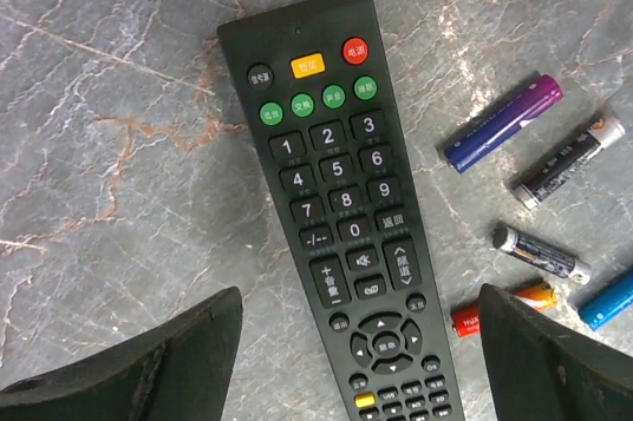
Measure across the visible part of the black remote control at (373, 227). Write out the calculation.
Real span: about 4.6 cm
Endpoints: (290, 251), (419, 215)
Span in pixels = sqrt((419 - 290)^2 + (251 - 215)^2) = 134 px
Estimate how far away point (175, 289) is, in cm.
18.4
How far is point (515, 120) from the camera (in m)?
0.155
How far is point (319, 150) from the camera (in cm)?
14.6
